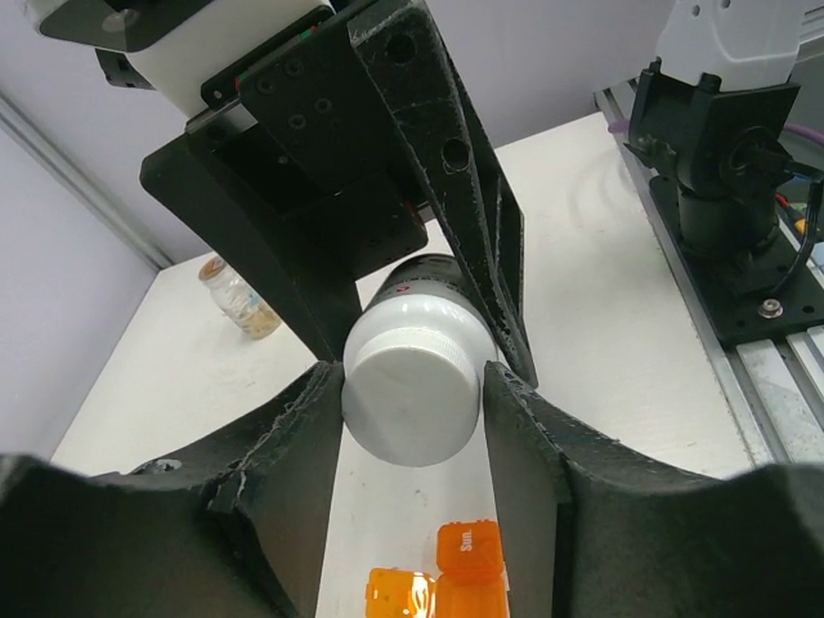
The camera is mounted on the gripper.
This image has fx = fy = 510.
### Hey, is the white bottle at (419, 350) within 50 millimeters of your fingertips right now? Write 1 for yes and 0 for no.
1

